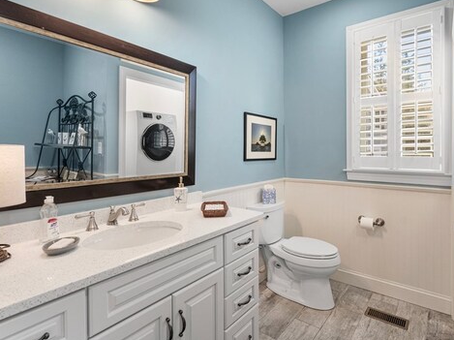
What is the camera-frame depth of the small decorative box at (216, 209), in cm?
159.8
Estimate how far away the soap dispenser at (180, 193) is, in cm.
170.8
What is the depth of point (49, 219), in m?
1.141
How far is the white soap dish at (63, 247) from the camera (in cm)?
102.4
